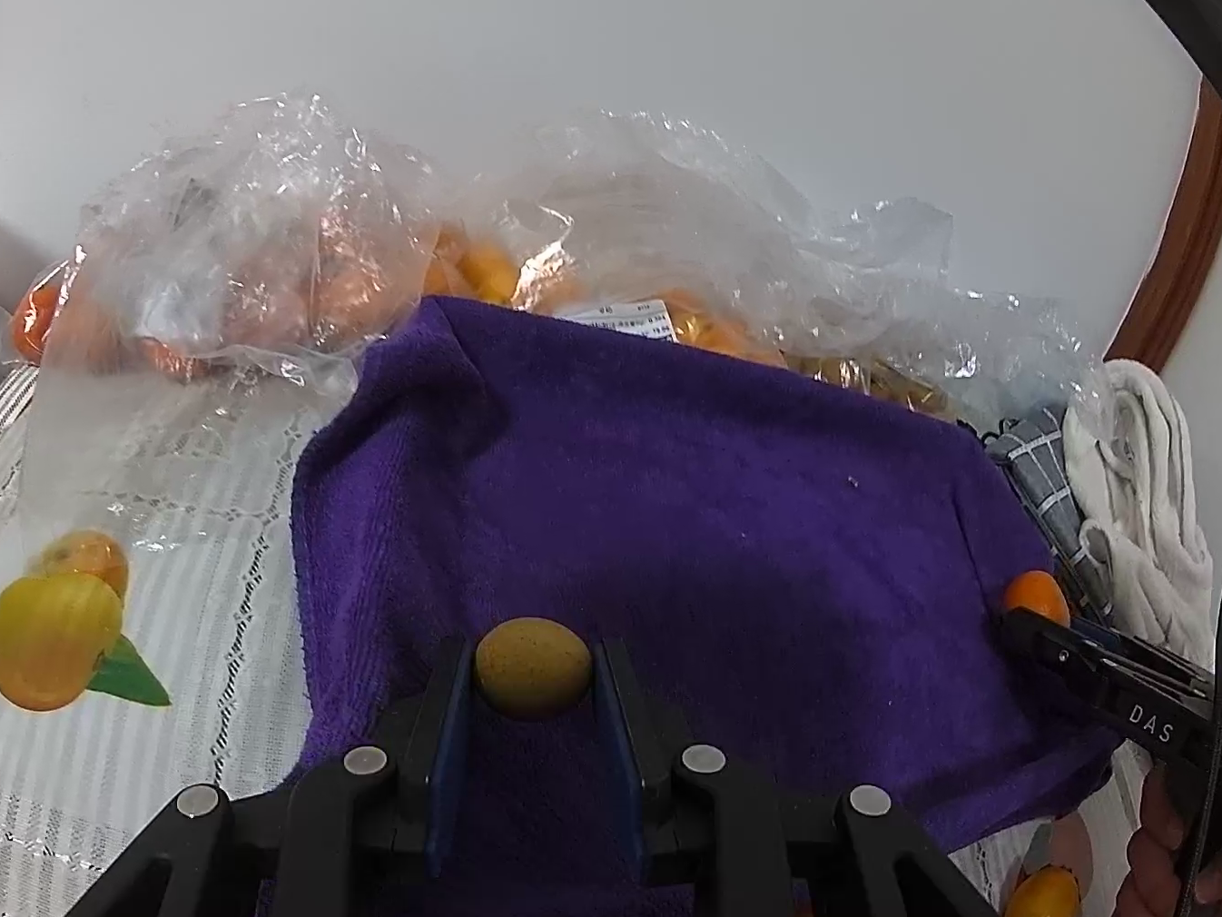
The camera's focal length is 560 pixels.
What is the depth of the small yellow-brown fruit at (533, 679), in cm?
11.9
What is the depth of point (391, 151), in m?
0.22
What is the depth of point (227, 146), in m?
0.18
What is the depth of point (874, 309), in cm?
26.5
